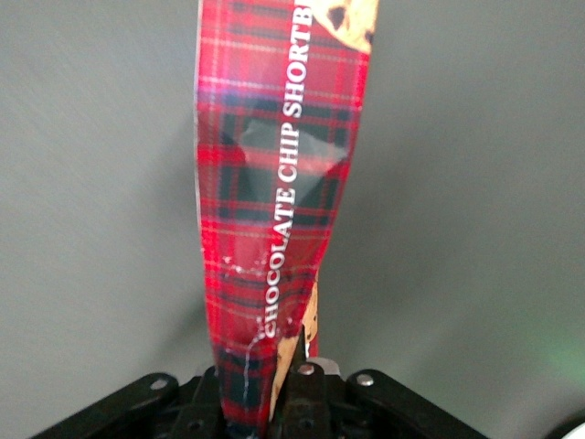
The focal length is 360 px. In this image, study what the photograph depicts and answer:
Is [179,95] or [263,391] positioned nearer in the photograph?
[263,391]

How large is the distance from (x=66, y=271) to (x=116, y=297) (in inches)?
0.96

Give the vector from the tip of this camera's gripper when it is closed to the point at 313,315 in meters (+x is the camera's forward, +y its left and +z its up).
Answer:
(-0.005, -0.020, 0.012)

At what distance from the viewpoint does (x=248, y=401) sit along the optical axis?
87 millimetres

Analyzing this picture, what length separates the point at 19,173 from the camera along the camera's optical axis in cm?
14.2

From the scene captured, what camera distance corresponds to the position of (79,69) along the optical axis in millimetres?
135

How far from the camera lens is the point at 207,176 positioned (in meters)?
0.071

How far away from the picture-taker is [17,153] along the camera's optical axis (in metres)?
0.140

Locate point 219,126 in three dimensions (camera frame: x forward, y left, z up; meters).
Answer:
(0.068, 0.014, 0.019)

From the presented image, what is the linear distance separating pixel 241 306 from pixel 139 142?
4.04 inches

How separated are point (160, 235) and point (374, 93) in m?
0.120

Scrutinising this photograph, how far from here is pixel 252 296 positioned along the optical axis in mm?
78

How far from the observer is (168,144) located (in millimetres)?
151

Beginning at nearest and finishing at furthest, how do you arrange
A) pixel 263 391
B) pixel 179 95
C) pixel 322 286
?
pixel 263 391
pixel 179 95
pixel 322 286

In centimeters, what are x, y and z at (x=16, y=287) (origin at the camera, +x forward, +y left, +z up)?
(15.5, 12.3, -2.8)

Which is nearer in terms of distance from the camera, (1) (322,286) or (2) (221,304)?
(2) (221,304)

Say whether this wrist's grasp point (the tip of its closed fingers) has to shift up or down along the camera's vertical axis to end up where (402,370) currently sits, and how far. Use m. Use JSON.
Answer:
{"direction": "down", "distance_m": 0.044}

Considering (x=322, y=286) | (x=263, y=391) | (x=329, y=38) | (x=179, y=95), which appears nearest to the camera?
(x=329, y=38)

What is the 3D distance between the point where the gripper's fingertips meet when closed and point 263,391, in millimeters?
77

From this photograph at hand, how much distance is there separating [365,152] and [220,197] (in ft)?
0.396

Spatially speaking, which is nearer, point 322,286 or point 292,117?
point 292,117

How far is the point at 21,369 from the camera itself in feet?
0.548

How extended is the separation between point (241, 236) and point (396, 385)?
0.069 meters

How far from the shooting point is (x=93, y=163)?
14.7 centimetres

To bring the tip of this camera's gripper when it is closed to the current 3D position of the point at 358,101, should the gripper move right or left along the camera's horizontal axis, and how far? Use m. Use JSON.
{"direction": "right", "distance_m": 0.025}

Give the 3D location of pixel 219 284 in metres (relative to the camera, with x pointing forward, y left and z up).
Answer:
(0.078, 0.017, -0.013)
